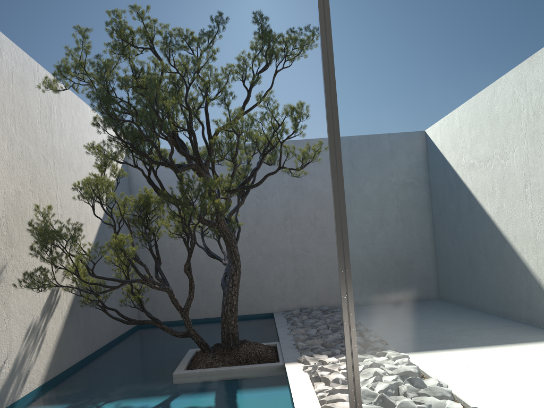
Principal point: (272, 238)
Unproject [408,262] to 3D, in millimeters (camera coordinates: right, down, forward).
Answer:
(499, 90, 1716)

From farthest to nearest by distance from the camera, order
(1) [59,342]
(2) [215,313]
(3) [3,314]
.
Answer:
(2) [215,313], (1) [59,342], (3) [3,314]

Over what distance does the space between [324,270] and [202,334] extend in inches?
91.0

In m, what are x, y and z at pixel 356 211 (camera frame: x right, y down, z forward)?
(0.31, -0.10, 1.71)

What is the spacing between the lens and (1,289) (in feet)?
11.8

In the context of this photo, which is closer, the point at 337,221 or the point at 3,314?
the point at 337,221

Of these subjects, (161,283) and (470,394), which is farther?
(161,283)

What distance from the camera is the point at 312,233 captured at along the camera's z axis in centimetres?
759

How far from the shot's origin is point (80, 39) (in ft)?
12.9

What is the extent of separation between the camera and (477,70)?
1.74m

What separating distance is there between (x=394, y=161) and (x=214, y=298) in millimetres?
6091

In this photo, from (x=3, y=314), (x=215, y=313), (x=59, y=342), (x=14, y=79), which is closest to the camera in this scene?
(x=3, y=314)

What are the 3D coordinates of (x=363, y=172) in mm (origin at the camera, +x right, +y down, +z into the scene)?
(333, -238, 1719)

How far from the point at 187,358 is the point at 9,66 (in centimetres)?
310

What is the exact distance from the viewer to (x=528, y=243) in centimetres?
173

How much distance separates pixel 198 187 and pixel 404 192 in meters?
2.66

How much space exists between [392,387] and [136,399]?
100 inches

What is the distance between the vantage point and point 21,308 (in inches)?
153

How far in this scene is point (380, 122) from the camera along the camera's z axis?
5.66 ft

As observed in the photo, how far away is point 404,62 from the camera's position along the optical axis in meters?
1.73

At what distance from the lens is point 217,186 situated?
3886mm

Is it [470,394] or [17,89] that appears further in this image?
[17,89]

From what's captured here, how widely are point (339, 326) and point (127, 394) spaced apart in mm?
2799
